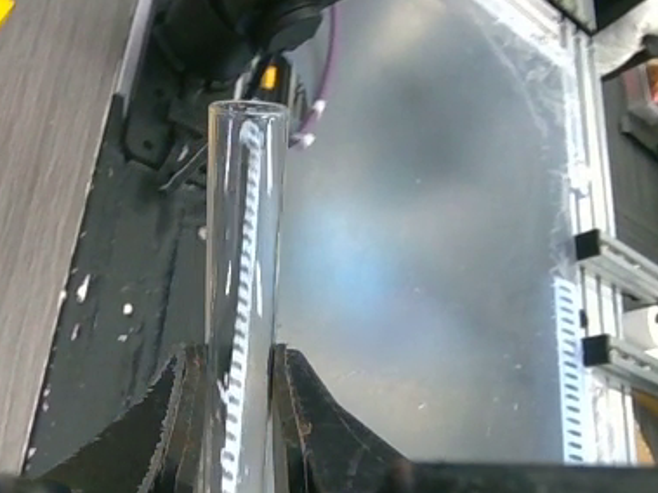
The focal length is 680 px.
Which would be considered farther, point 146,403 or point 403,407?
point 403,407

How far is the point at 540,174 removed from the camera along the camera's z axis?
74.3cm

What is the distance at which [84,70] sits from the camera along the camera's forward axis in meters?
0.409

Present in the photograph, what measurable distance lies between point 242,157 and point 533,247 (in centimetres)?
60.0

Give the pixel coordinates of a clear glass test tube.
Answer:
[245, 198]

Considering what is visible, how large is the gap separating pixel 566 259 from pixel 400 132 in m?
0.247

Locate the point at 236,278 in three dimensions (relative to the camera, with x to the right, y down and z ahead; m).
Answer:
(-0.018, 0.006, 0.132)

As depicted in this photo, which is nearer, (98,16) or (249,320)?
(249,320)

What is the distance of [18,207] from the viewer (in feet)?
1.165

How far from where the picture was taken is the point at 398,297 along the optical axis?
0.538m

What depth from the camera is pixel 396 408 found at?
50.3 cm

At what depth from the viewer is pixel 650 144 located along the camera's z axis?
3.343 m

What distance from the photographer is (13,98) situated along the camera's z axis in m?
0.371

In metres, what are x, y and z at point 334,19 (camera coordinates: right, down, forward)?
(0.003, -0.191, 0.586)

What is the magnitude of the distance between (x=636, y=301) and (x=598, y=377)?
0.141 metres

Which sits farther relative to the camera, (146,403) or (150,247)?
(150,247)

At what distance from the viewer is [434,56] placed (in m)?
0.675

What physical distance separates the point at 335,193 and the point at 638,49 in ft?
4.488
